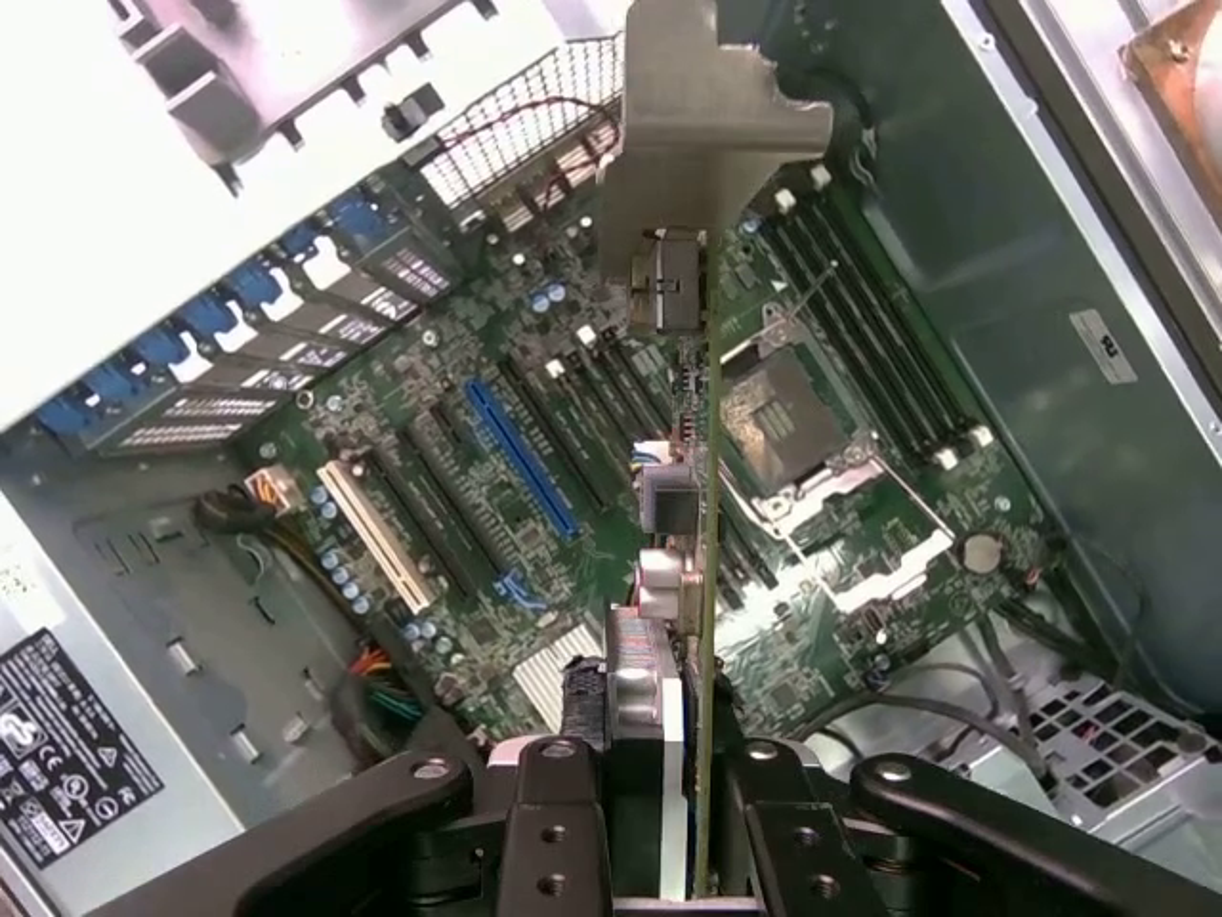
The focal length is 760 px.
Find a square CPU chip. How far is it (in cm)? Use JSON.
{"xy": [774, 415], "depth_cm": 37.4}
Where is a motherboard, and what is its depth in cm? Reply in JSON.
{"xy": [461, 469], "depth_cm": 37.7}
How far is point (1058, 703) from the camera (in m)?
0.386
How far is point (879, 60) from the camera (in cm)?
27.7
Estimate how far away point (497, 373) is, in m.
0.374
